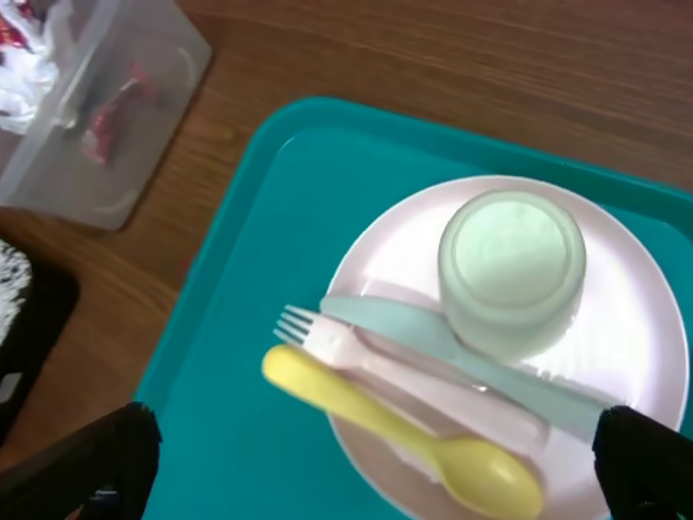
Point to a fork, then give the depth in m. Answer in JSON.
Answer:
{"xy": [329, 343], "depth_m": 0.261}

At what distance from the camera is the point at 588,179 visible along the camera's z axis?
253 mm

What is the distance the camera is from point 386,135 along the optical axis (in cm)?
30.8

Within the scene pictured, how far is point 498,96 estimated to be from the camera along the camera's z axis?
0.962 feet

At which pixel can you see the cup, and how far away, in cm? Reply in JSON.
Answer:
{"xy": [510, 272], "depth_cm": 18.6}

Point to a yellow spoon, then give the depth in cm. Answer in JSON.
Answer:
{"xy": [394, 435], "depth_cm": 24.0}

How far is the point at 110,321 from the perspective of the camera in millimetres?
351

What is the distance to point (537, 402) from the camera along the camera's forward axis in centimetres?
23.5

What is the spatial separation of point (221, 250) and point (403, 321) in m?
0.14

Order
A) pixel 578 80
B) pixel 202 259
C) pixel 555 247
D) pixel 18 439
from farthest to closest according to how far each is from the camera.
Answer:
pixel 18 439 → pixel 202 259 → pixel 578 80 → pixel 555 247

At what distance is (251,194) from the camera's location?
327 mm

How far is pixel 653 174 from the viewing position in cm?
25.3

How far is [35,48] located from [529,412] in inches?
16.87

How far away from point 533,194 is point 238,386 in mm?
215

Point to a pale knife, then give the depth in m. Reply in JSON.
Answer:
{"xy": [495, 374], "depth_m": 0.243}

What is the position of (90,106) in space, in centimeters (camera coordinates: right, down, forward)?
(-15.6, -9.4, 29.3)

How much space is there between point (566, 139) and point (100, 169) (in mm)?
303

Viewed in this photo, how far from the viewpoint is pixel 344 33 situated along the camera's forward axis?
342mm

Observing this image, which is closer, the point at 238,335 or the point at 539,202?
the point at 539,202

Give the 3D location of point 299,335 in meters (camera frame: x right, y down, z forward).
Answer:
(-0.026, 0.043, 0.266)

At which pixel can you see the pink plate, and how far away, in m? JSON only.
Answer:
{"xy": [625, 367], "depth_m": 0.227}

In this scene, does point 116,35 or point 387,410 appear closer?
point 387,410
